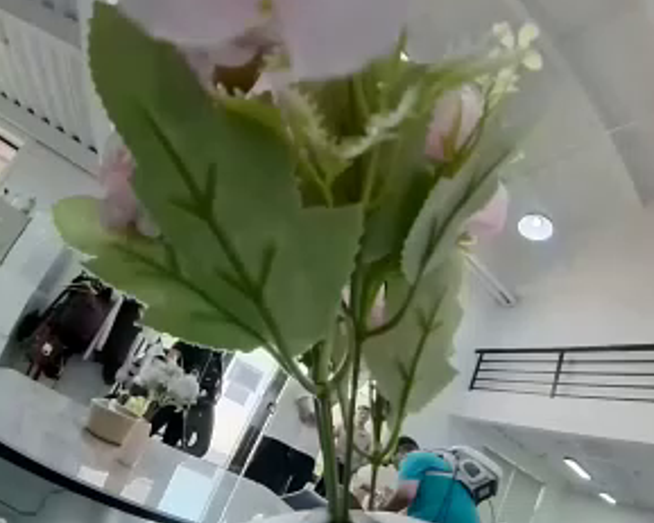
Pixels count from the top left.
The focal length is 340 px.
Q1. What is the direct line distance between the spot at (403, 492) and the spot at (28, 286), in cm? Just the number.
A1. 366.8

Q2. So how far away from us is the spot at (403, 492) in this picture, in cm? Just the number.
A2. 156.8

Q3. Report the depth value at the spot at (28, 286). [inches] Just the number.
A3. 107.0

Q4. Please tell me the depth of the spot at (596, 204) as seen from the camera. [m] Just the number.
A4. 5.004

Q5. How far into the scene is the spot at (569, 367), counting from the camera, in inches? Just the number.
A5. 172.7

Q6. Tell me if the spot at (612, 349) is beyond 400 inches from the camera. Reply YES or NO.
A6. NO

